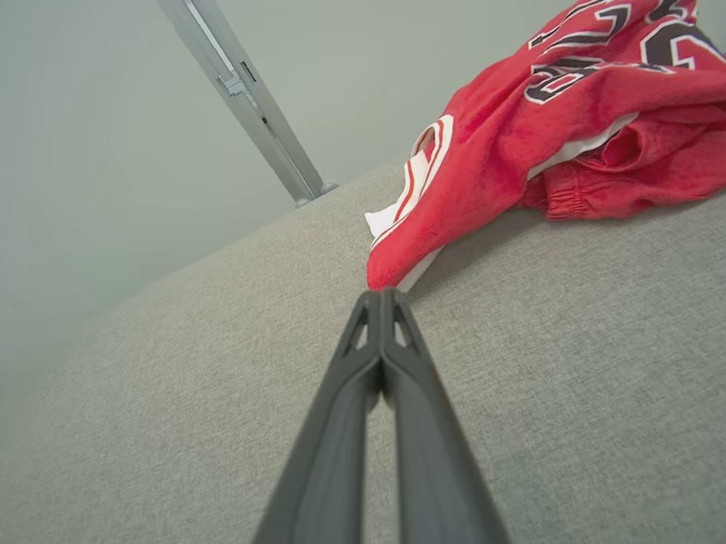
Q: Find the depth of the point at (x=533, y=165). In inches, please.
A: The camera is 7.9 inches from the point at (x=533, y=165).
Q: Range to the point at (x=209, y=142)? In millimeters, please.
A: 599 millimeters or so.
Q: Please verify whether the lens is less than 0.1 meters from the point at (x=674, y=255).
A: No.
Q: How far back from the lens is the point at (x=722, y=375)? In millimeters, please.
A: It's roughly 141 millimeters from the lens.
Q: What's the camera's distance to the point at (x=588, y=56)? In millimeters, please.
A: The depth is 212 millimeters.
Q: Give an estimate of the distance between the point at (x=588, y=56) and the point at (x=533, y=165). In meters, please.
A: Roughly 0.081 meters.
